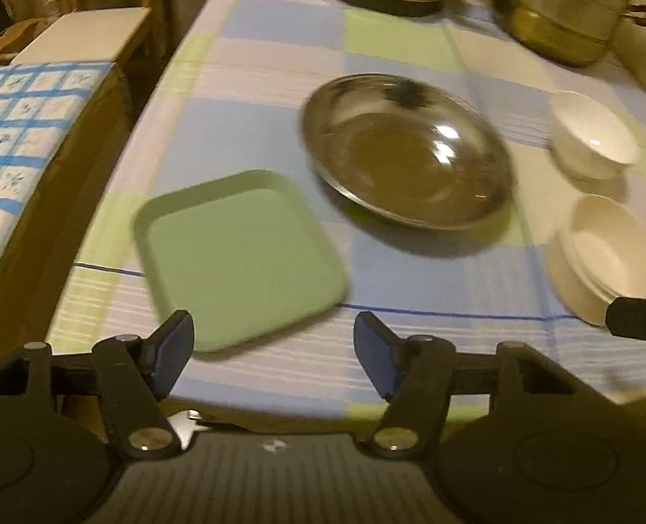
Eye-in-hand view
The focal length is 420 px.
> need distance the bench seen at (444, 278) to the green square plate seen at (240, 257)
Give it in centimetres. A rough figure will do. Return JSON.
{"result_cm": 16}
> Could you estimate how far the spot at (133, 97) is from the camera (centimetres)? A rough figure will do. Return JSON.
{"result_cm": 142}
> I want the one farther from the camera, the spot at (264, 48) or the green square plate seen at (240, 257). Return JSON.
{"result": "spot at (264, 48)"}
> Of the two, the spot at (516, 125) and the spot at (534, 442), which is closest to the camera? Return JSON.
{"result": "spot at (534, 442)"}
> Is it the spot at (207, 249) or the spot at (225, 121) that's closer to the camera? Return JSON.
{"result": "spot at (207, 249)"}
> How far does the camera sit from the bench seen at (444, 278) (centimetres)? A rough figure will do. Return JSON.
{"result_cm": 33}
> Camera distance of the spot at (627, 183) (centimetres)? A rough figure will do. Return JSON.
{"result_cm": 44}
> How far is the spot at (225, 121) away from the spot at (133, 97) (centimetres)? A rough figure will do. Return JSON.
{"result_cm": 130}
